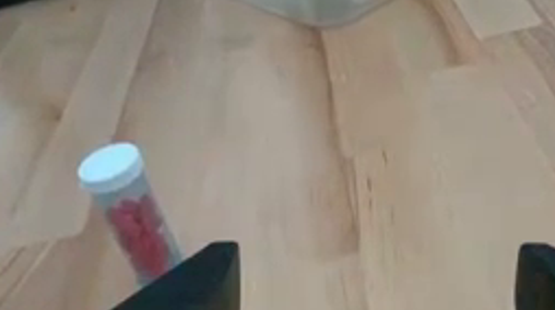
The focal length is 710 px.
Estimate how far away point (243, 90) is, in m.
0.45
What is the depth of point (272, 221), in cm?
33.2
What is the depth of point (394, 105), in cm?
38.9
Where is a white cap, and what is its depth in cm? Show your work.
Pixel: (110, 169)
Edges: (81, 183), (138, 155)
Size in pixels = √((138 - 81)² + (183 - 155)²) = 64 px
Real size ≈ 2.5 cm
Distance from the camera = focal length × real size / size in pixels = 710 × 2.5 / 64 = 27.7 cm
